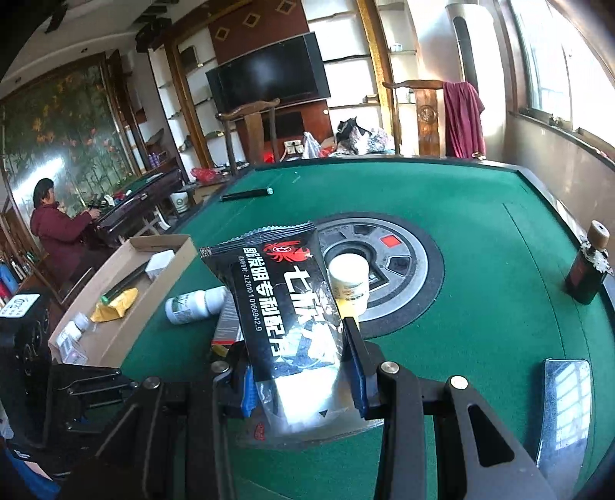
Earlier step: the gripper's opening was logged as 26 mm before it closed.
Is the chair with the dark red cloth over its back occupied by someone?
No, nobody is sitting in that chair.
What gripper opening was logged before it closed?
The logged gripper opening was 26 mm.
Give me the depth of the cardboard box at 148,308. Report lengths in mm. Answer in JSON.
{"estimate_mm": 275}
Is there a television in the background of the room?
Yes, a large black one
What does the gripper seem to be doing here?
Picking up or moving a packet
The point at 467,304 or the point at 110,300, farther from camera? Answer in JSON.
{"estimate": "point at 110,300"}
